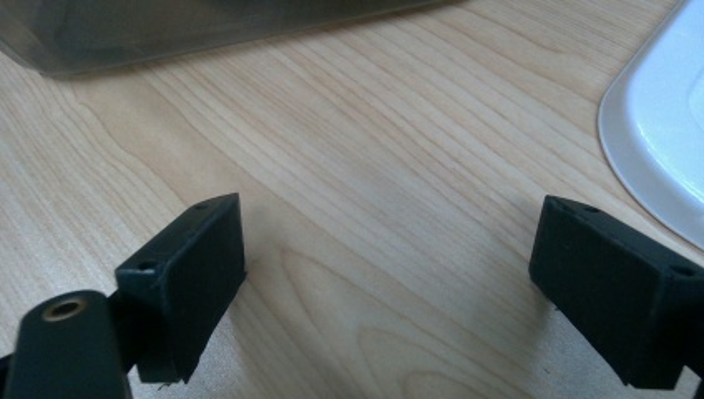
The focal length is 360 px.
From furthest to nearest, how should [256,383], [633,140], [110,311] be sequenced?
[633,140]
[256,383]
[110,311]

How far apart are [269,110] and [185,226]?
0.07 m

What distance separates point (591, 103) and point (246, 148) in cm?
12.3

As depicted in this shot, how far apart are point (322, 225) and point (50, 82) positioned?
120mm

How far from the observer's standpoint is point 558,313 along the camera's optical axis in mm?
95

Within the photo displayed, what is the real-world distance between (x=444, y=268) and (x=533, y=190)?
4.0cm

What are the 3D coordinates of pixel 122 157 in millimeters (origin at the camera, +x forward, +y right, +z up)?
(119, -76, 14)

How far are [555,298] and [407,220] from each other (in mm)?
43

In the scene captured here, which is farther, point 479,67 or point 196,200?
point 479,67

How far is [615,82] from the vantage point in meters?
0.13

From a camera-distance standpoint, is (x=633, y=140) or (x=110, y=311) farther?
(x=633, y=140)

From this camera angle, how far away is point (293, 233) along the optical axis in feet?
0.35

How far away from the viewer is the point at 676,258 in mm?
61

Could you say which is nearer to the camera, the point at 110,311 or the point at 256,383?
the point at 110,311

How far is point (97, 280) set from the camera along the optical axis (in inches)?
3.95

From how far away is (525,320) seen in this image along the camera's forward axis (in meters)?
0.10

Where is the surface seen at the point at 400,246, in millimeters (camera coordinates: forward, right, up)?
(104, 14, -14)

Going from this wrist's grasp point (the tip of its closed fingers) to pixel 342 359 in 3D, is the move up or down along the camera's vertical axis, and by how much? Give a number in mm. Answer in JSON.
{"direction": "down", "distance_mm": 34}

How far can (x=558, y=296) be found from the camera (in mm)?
80

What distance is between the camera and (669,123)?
0.11 metres

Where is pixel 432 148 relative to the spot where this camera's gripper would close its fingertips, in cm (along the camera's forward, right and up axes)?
(0.7, 1.8, 2.3)

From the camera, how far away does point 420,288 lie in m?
0.10

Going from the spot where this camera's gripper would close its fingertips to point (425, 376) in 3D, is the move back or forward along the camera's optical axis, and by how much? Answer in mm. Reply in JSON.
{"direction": "back", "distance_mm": 24}

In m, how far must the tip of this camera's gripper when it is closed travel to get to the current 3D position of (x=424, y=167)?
0.02

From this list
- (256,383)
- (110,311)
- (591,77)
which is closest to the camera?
(110,311)

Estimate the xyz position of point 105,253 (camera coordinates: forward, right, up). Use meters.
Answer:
(0.104, -0.071, -0.016)

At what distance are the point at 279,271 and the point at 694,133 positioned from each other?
12.9cm
